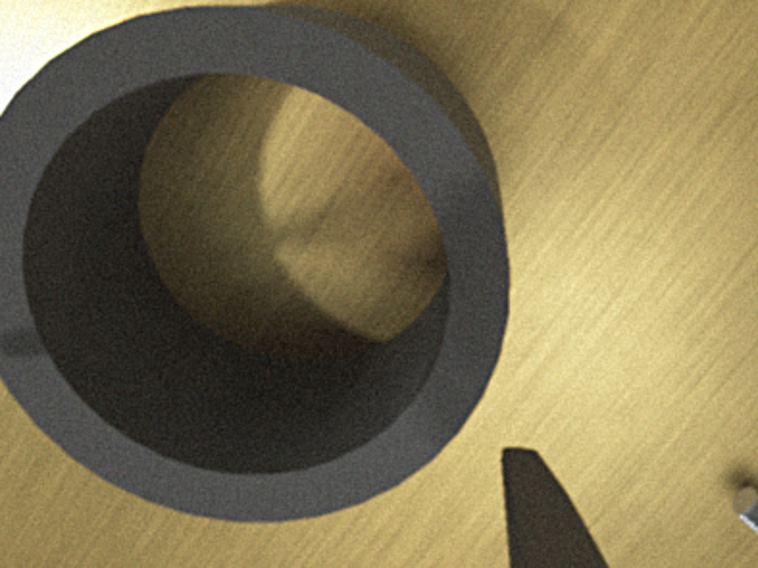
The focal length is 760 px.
The separation between the fingertips and the roll of tape at (143, 351) measures 2.2 in.
With respect to the fingers, point (724, 330) is located on the right.
Along the tool axis, point (724, 330) sits beyond the tool tip by 2.7 in.
Only counting the approach direction, point (583, 274) is forward of the fingertip plane by 2.8 in.
Taken left-right from the claw, point (583, 274) is located 2.9 in to the right.
